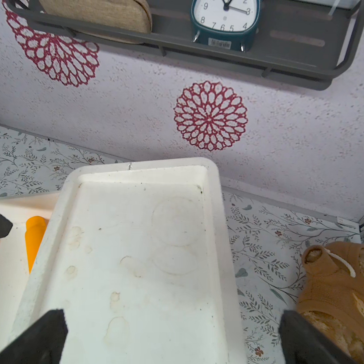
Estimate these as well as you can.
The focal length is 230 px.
Input: Tell me how the hand must move, in its own frame, to be at the shelf clock @ [223, 20]. Give it in cm. Use signs: + is left and up and forward.
Output: -6.2, 14.6, 28.4
